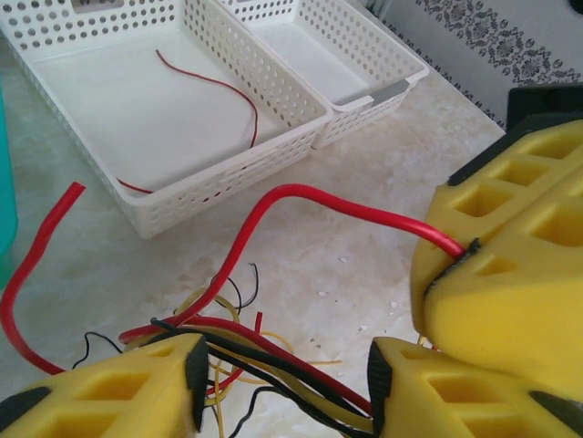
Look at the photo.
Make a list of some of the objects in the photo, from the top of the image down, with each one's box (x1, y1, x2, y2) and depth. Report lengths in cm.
white plastic basket: [0, 0, 332, 238]; 43.5 cm
white plastic basket: [219, 0, 429, 147]; 60.6 cm

